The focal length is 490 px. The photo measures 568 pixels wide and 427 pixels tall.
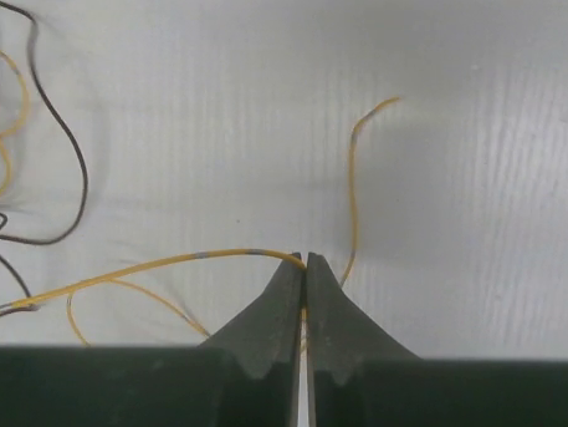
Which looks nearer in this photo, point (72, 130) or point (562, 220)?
point (562, 220)

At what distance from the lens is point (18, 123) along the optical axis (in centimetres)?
23.1

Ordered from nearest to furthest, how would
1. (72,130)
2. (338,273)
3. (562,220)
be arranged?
(562,220)
(338,273)
(72,130)

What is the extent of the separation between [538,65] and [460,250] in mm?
73

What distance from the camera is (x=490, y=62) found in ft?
0.564

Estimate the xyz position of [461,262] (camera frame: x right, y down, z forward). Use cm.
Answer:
(7.0, 1.9, 18.8)

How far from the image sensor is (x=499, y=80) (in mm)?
172

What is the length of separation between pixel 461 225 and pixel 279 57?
0.098 meters

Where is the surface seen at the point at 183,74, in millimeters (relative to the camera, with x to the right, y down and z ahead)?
(-42, -58, 205)

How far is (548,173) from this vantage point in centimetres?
17.4

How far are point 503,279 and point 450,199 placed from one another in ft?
0.124

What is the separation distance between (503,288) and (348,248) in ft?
0.207

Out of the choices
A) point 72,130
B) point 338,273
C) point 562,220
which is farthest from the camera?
point 72,130

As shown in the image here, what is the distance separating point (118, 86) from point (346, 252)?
4.78 inches

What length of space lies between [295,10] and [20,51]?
0.129 m

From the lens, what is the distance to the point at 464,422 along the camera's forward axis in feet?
0.100

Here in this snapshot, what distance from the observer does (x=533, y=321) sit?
18.5 centimetres

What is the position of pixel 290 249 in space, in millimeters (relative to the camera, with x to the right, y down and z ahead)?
(3, 15, 207)

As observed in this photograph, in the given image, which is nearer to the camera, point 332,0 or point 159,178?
point 332,0

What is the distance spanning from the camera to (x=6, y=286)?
0.253m

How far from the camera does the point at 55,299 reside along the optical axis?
0.807 ft

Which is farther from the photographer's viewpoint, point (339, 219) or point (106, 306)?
point (106, 306)

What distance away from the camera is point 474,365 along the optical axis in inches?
1.30
